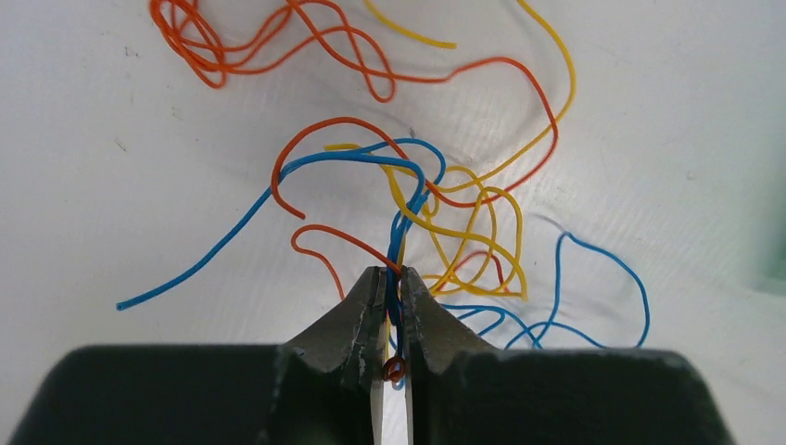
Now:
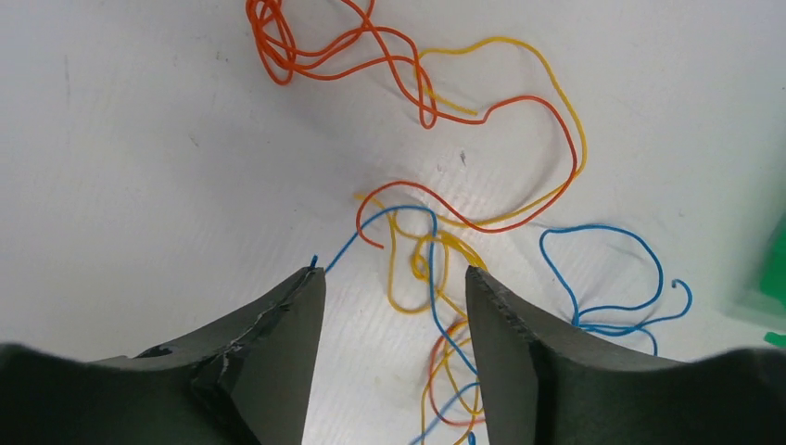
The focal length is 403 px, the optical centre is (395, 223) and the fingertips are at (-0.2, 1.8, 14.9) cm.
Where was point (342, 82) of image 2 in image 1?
[280, 70]
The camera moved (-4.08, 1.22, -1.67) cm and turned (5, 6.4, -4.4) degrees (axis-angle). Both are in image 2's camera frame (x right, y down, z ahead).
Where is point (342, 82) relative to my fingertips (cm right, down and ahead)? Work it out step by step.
Same point in image 1: (280, 70)
Lens distortion: small
With the camera's turn undone = (280, 70) rotated by (-5, -6.4, 4.4) degrees = (245, 94)
Shift in x = 245 - 342 = -97 px
Pixels from centre = 245 - 395 = -150 px
Depth = (focal length * move right - pixels from centre * move ahead) / shift = (403 * (-4.08) - (-150) * (-1.67)) / (-97) = (-1644.24 - 250.5) / (-97) = -1894.74 / (-97) = 19.5 cm
Right of the camera = (x - centre x) * depth / focal length = (342 - 395) * 19.5 / 403 = -2.6 cm
Down from the camera = (y - centre y) * depth / focal length = (82 - 223) * 19.5 / 403 = -6.8 cm
Offset = (right, down, depth) - fingertips = (-2.6, -6.8, 19.5) - (-0.2, 1.8, 14.9) = (-2.4, -8.6, 4.6) cm
Between the fingers? no
